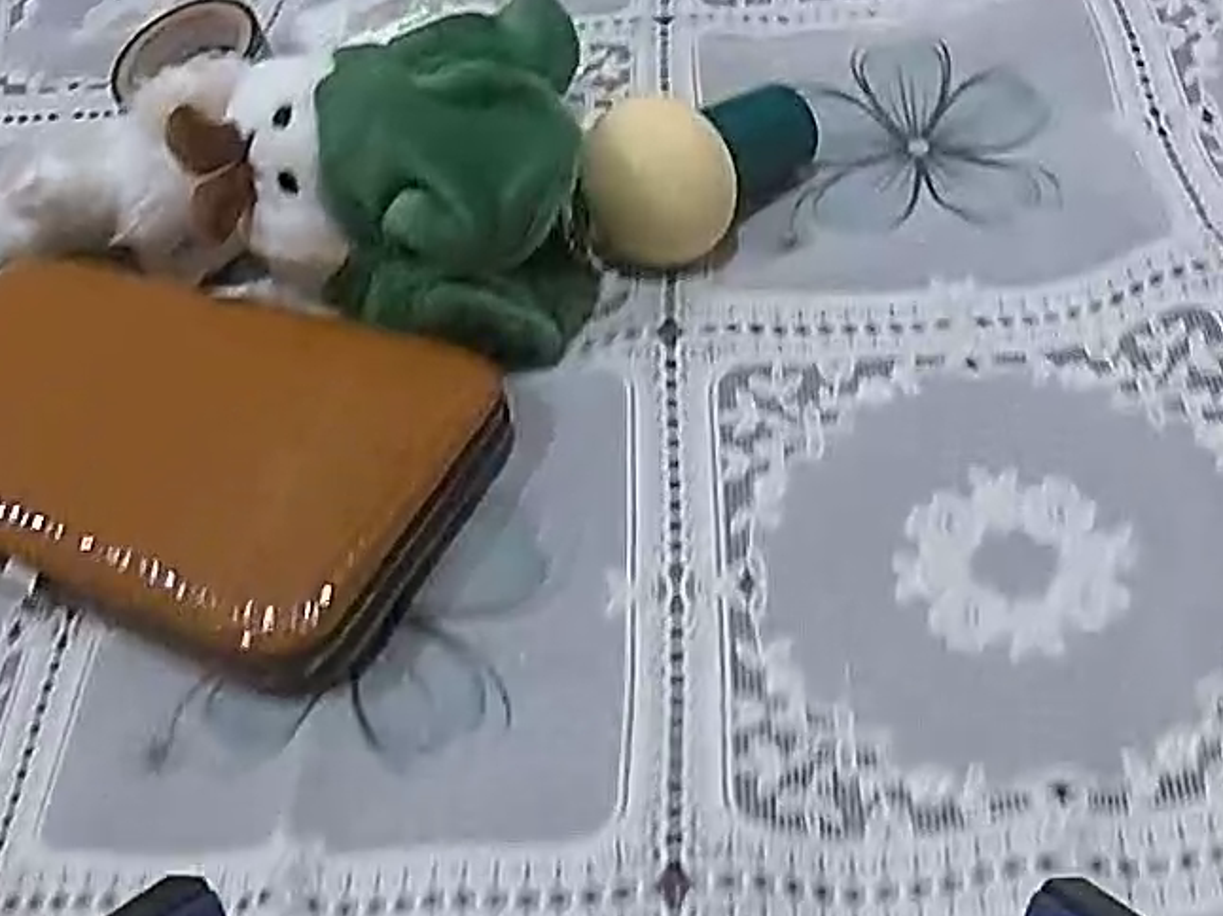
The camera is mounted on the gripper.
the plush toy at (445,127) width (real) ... 0.051 m.
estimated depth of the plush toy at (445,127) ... 0.272 m.
